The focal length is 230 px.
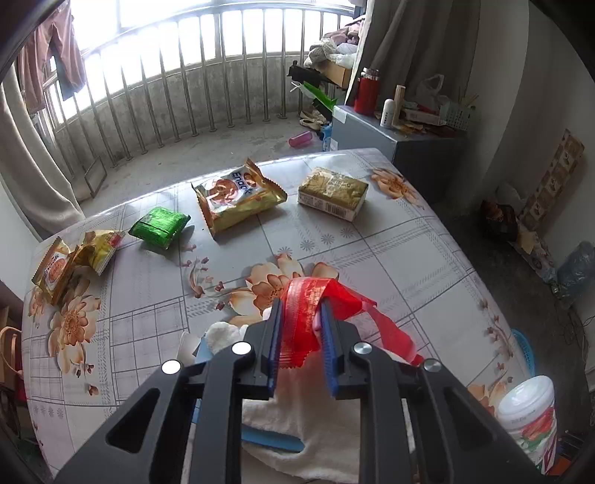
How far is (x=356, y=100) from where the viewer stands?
2.327 feet

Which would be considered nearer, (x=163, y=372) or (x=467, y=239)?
(x=163, y=372)

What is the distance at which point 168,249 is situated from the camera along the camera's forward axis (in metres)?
0.23

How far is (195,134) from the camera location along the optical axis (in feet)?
4.99

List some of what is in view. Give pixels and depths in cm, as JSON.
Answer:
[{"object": "crinkled red wrapper", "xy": [309, 317], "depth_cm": 11.1}]

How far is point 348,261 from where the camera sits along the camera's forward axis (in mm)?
228

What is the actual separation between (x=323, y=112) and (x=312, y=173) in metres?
0.99

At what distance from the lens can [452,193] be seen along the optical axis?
103.6 centimetres

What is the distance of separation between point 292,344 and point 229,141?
1621 mm

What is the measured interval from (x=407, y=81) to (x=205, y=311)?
119.0 cm

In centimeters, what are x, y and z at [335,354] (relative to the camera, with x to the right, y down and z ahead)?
(1.3, 3.6, 7.4)

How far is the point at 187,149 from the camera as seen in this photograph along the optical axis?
1.39 metres

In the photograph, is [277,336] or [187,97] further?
[187,97]

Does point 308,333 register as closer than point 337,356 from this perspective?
No

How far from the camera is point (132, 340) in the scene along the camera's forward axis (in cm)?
16.5

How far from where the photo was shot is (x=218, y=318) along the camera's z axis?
18.7 centimetres

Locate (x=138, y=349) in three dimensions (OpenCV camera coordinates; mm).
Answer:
(-149, 91, 161)

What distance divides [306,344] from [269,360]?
3.7 cm
